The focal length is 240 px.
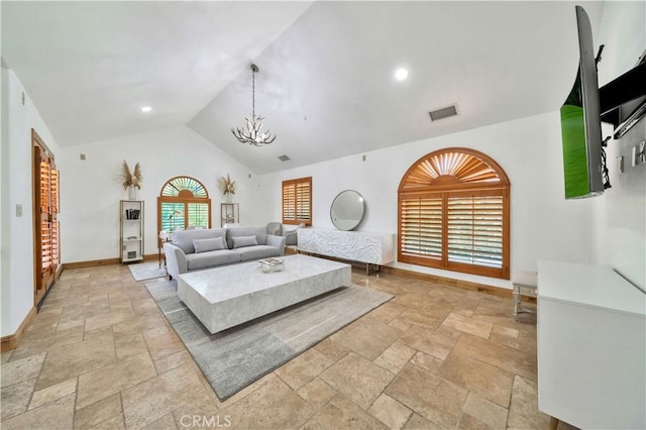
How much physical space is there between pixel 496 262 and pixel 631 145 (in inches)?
85.8

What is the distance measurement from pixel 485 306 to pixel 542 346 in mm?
2027

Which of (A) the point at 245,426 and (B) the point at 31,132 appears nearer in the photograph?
(A) the point at 245,426

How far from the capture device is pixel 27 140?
8.60 ft

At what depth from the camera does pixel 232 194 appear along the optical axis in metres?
7.24

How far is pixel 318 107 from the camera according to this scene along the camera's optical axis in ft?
13.6

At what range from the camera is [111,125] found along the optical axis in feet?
14.7

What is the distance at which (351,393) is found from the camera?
5.19 feet

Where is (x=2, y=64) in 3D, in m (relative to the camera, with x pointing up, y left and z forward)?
(1.33, 2.83, 2.10)

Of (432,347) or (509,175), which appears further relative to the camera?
(509,175)

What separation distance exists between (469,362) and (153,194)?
6.93m

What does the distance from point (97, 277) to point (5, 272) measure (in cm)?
261

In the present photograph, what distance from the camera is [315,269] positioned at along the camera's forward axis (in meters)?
3.37

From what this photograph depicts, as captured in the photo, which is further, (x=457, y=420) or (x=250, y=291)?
(x=250, y=291)

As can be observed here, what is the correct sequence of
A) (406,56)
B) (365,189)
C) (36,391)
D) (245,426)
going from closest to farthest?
(245,426)
(36,391)
(406,56)
(365,189)

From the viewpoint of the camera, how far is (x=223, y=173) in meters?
7.13

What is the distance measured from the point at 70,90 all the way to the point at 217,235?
273 centimetres

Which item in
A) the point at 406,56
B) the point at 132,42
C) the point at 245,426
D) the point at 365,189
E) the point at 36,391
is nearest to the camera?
the point at 245,426

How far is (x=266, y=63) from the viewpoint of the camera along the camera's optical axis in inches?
141

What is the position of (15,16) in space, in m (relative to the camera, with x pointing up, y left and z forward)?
(1.46, 2.26, 1.75)

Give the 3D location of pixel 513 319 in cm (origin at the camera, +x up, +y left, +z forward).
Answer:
(-116, -211, 264)

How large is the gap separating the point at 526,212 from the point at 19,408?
503cm

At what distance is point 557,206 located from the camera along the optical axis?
2.98m
